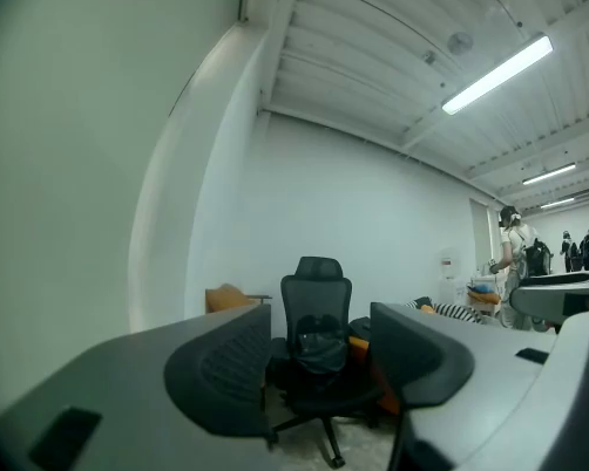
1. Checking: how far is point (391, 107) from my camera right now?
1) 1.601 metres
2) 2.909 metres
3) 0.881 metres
1
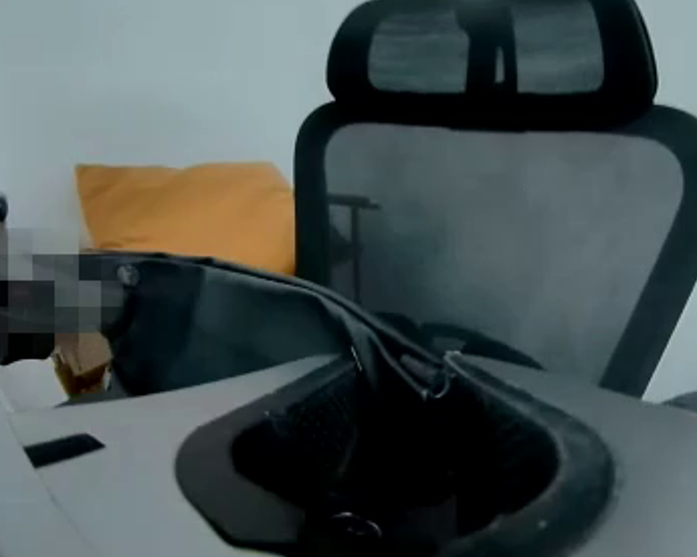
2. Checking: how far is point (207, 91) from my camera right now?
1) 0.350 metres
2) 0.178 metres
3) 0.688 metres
3
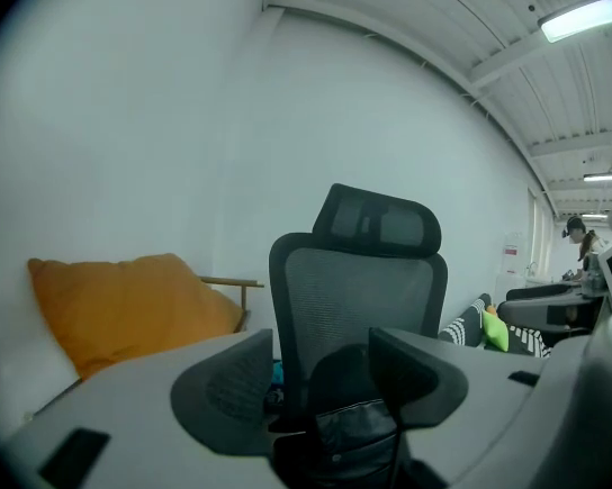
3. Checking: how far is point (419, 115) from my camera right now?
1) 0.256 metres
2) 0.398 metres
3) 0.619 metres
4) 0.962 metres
4
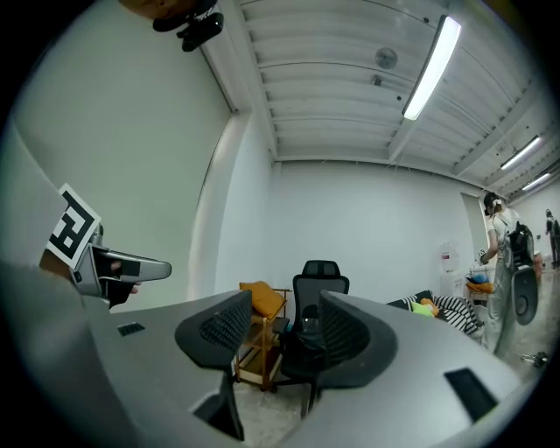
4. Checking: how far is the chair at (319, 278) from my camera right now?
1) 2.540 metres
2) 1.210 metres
2
